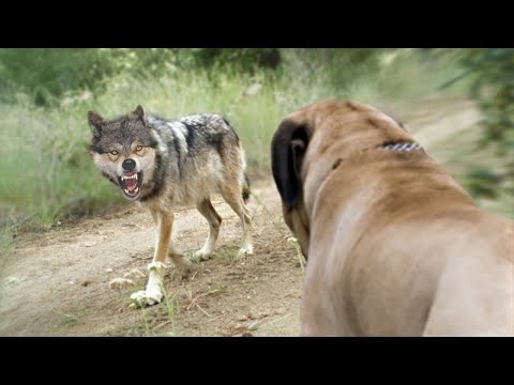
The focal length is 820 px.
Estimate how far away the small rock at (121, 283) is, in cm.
546.1
